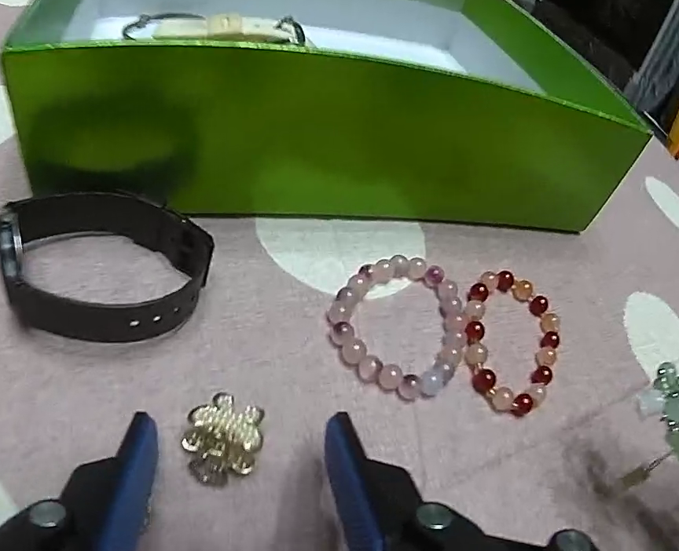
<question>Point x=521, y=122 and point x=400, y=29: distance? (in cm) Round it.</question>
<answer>Around 21 centimetres.</answer>
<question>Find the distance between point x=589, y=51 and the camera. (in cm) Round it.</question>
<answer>Point x=589, y=51 sits about 226 centimetres away.</answer>
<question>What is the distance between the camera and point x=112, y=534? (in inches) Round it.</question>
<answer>I'd say 3 inches.</answer>
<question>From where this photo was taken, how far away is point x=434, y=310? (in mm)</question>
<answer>Looks like 183 millimetres.</answer>
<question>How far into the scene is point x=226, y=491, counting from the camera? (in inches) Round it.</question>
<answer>It's 5 inches away.</answer>
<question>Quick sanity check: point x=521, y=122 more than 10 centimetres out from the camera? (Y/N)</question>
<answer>Y.</answer>
